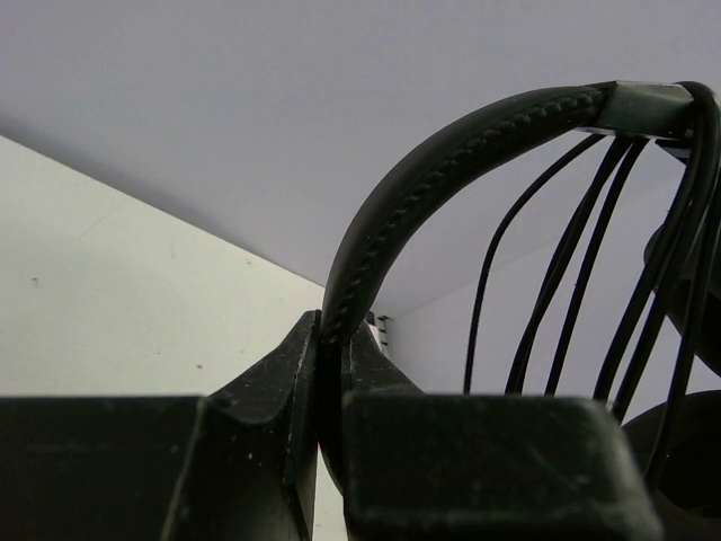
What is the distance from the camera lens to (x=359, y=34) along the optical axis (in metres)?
0.463

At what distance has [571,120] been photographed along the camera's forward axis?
0.102 metres

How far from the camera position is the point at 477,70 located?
50.8 cm

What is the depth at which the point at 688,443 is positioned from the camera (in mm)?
151

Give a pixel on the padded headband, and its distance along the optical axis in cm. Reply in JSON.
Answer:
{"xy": [451, 169], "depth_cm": 10.2}

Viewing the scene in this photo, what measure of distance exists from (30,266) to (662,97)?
560 mm

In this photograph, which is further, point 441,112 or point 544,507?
point 441,112

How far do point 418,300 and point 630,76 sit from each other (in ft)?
1.738

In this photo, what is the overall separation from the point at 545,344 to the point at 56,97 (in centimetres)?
77.0

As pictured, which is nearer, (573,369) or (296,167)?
(296,167)

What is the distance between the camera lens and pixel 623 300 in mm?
683

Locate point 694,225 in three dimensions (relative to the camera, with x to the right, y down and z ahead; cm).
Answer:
(9.4, -1.3, 12.0)

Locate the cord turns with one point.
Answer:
(553, 276)

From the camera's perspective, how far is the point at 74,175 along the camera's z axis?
1.831 feet

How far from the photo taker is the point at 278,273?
76.7 cm

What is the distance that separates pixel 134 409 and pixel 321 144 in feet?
1.880

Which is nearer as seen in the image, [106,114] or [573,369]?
[106,114]

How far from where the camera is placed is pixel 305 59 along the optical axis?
1.576ft

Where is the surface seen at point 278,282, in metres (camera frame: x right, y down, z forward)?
(-0.125, 0.013, 0.756)
